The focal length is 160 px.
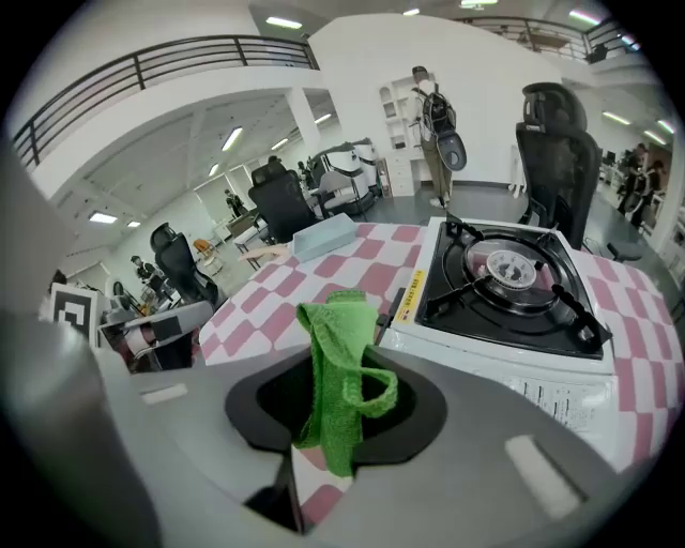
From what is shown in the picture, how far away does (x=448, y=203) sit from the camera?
1.94 metres

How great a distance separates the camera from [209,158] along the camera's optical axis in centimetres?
321.8

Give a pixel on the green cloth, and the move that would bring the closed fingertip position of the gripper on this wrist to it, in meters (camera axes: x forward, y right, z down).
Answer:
[339, 363], offset (-0.035, 0.006, -0.007)

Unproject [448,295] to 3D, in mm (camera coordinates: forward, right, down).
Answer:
(133, 100, 26)

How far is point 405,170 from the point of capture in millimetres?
2234

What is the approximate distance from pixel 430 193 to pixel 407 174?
0.50m

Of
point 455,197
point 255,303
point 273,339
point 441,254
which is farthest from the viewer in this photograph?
point 455,197

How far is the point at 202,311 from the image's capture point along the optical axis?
5.83 inches

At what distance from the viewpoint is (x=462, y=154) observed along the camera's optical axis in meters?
1.33

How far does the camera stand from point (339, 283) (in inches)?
13.61

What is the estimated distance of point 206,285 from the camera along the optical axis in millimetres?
1260

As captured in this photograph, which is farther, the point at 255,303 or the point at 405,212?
the point at 405,212

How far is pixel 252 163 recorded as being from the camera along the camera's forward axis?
465.2 centimetres

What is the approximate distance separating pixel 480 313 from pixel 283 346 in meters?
0.29

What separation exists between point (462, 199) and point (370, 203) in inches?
55.92

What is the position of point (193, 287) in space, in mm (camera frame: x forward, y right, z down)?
(1159, -1352, 180)

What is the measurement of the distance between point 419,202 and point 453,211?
567 mm

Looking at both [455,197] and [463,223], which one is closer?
[463,223]
